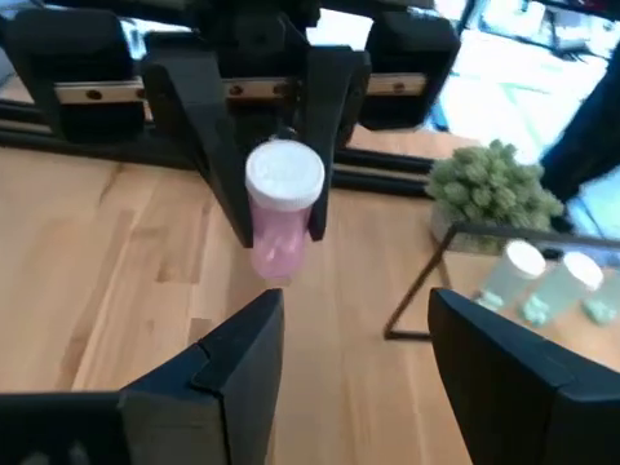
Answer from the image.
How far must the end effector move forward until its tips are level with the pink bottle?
4.2 cm
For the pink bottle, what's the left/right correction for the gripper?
left 2.4 cm
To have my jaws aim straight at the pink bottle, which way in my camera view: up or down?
up
